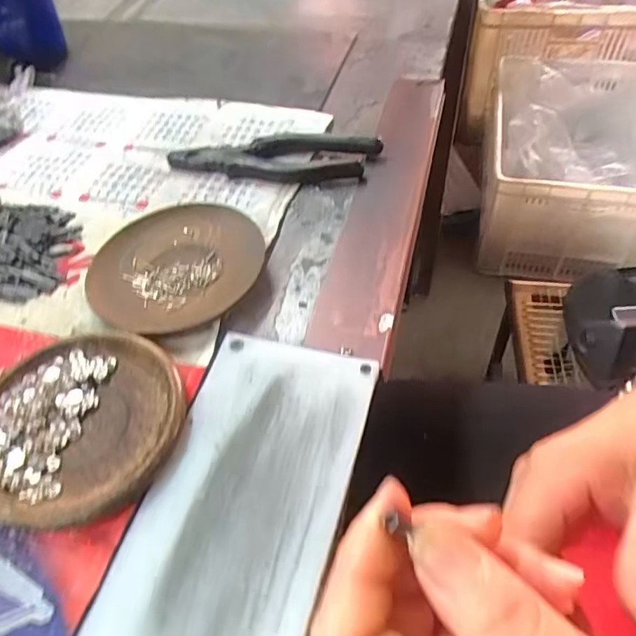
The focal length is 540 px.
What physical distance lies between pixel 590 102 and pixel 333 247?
45.64 inches

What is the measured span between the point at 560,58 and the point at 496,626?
1449 millimetres

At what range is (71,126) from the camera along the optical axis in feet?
1.68

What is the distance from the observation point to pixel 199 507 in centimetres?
25.7

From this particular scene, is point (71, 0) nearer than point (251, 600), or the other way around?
point (251, 600)

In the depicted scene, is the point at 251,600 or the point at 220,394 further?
the point at 220,394

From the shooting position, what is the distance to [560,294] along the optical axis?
774 mm

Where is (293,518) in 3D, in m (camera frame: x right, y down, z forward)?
(-0.011, 0.094, 0.252)

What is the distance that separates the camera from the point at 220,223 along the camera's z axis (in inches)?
15.00

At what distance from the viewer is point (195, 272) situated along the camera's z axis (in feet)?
1.19

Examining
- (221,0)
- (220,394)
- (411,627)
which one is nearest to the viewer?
(411,627)

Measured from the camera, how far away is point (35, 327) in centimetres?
35.4

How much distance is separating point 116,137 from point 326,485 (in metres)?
0.38

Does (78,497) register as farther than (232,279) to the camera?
No

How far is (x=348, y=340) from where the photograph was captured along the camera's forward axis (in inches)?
12.59

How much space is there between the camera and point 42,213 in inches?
16.33

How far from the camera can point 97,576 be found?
0.807 ft

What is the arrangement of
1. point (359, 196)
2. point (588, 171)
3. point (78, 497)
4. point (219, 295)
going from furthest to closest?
1. point (588, 171)
2. point (359, 196)
3. point (219, 295)
4. point (78, 497)

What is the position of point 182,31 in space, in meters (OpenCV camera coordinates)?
(-0.166, -0.350, 0.659)

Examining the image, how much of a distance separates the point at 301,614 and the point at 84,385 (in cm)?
17.1

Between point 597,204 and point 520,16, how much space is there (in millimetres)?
564

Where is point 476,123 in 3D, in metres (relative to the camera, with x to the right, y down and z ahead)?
(0.439, -0.538, 1.492)

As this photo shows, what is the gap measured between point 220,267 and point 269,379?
98 millimetres
